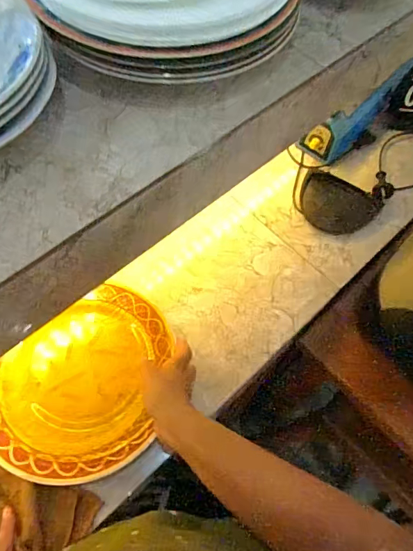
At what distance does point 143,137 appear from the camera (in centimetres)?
38.2

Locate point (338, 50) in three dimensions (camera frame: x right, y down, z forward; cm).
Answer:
(14.3, -24.4, 45.6)

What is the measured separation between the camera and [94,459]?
1.679 ft

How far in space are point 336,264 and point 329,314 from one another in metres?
0.082

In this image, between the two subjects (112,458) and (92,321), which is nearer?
(112,458)

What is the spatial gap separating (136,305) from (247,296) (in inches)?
6.72

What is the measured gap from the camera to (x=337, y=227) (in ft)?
2.362

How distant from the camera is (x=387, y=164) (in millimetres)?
781

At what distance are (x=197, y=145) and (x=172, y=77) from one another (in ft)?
0.238

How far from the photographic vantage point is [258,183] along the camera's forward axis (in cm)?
103.3

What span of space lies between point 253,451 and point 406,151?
2.162 ft

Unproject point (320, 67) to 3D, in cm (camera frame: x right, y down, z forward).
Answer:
(11.9, -21.8, 44.0)

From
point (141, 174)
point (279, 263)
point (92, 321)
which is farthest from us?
point (279, 263)

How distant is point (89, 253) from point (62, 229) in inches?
1.60

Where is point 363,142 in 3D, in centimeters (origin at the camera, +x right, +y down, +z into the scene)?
(30.2, -25.5, 80.4)

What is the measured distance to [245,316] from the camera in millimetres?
635

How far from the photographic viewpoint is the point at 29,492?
493 mm

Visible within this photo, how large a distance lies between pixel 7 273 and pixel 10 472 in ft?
1.030

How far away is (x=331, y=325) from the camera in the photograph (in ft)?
2.200

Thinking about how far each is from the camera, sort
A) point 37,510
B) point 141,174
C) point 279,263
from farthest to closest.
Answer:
1. point 279,263
2. point 37,510
3. point 141,174

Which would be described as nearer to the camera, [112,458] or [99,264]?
[99,264]

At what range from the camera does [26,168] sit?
1.187 feet

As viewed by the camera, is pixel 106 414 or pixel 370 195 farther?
pixel 370 195
